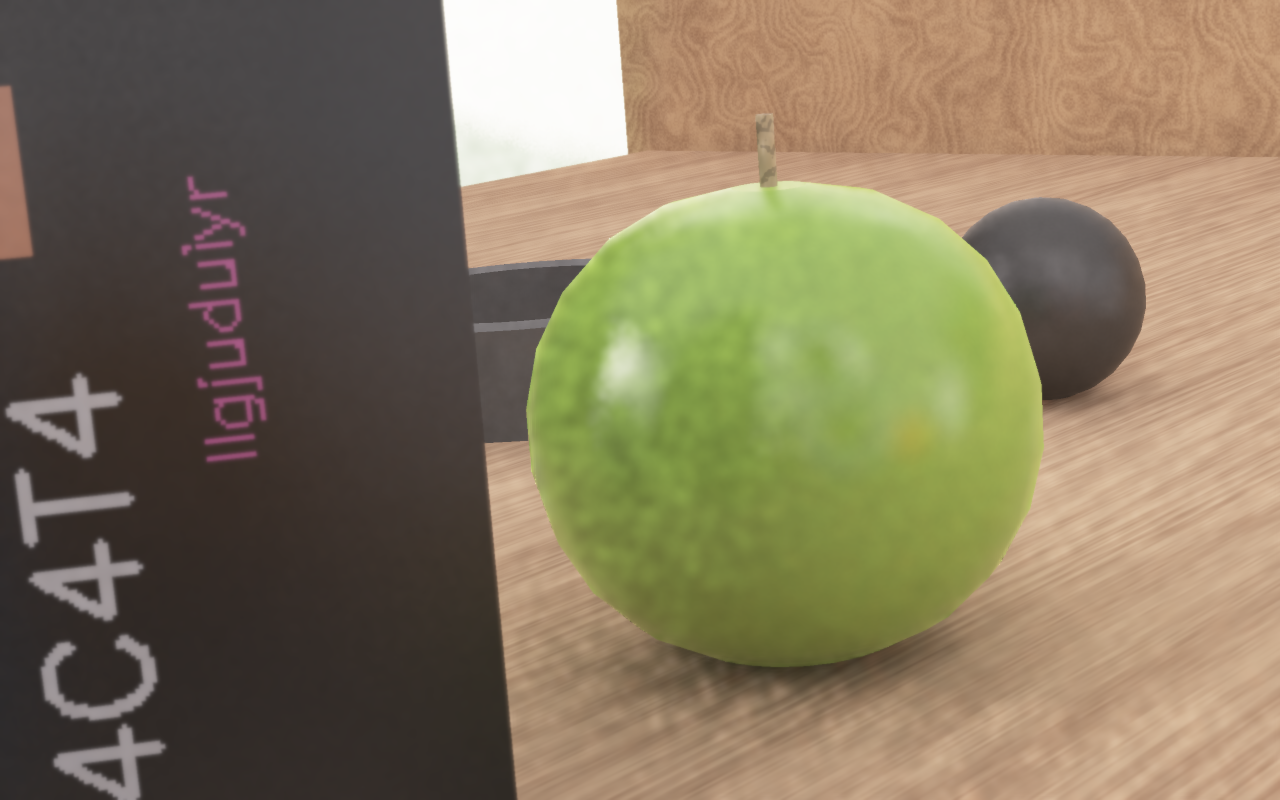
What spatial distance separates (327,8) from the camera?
16.1 cm

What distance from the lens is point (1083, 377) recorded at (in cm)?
47.1

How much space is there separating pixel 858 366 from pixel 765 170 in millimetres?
40

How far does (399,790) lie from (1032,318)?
0.310m

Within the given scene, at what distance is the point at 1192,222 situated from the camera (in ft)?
2.349

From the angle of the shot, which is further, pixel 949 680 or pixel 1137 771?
pixel 949 680

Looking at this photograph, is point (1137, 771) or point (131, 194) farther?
point (1137, 771)

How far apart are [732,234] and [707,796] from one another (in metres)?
0.075

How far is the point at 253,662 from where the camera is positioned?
6.64 inches

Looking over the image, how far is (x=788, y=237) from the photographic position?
304 millimetres

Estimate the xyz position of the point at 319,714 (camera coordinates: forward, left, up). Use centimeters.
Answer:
(17.0, 2.4, -2.3)

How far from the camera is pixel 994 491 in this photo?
1.004ft

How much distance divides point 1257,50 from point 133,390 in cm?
75.5

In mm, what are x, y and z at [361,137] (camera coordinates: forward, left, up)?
(163, 20, 19)

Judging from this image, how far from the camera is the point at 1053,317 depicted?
0.462m

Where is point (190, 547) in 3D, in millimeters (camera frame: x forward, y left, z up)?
(166, 33, -11)

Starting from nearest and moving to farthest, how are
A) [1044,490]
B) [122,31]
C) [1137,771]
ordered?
[122,31] → [1137,771] → [1044,490]

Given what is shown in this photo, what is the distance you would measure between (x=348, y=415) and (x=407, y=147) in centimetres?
2.0

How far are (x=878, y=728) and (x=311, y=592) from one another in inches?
5.78

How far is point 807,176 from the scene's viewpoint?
35.99 inches

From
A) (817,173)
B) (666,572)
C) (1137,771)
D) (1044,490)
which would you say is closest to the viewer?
(1137,771)

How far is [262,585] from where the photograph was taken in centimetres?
16.8

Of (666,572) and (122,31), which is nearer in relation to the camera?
(122,31)
